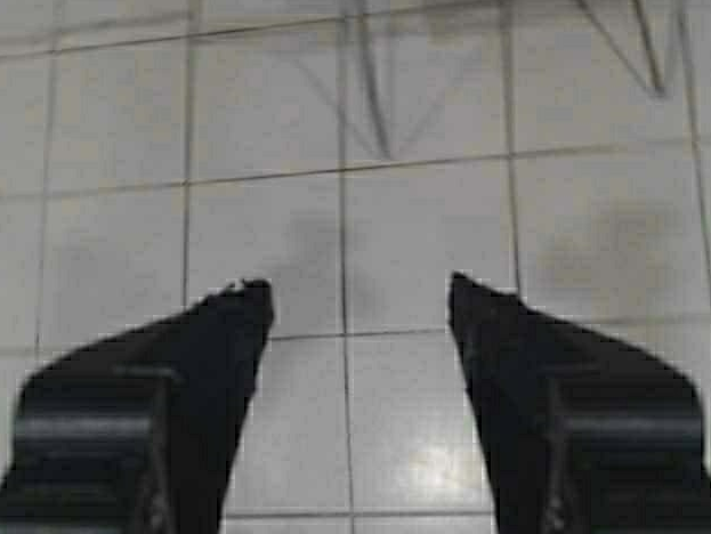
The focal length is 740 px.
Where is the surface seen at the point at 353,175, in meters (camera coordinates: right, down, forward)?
(-0.004, -0.159, 1.271)

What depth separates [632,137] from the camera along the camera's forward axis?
1.173 metres

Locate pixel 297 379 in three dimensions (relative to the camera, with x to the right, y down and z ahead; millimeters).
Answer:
(-97, 188, 1236)

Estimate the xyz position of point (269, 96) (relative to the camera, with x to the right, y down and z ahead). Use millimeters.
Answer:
(-153, -306, 1316)

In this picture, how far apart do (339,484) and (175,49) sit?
83.5 centimetres

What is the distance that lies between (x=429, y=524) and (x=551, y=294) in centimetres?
41.2

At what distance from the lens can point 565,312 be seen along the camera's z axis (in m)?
1.157

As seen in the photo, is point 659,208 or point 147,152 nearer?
point 659,208

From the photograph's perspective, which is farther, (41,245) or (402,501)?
(41,245)

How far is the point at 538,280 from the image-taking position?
1.175 meters

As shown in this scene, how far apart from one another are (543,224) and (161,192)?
0.676 metres

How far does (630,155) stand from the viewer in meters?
1.170

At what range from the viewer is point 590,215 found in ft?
3.838

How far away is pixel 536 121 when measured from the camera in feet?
4.013

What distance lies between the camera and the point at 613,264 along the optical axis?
1151 mm

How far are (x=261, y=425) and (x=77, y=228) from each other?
19.73 inches

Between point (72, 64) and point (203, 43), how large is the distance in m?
0.264

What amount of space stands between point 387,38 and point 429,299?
47.1 centimetres

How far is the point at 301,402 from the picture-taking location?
122.9 cm

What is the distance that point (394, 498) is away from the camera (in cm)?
117.7
